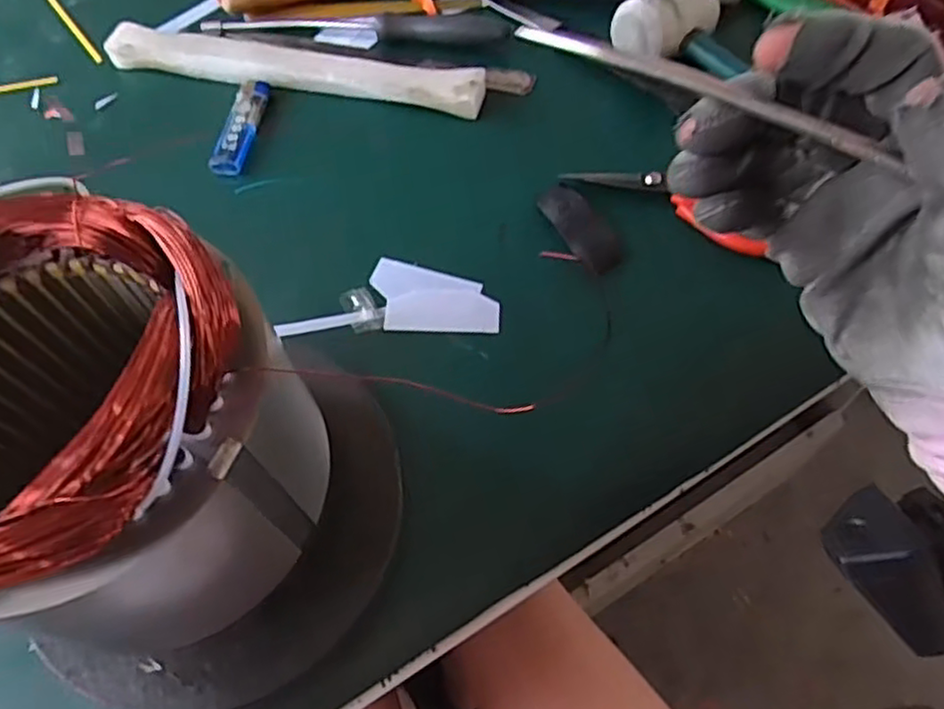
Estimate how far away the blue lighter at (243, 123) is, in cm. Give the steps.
Opposite edges: (260, 82), (222, 176)
Real size ≈ 7.5 cm
Size in the image = √((260 − 222)² + (176 − 82)²) = 101 px
Focal length ≈ 700 px
Depth = focal length × real size ÷ size in the image = 700 × 7.5 ÷ 101 = 52.0 cm
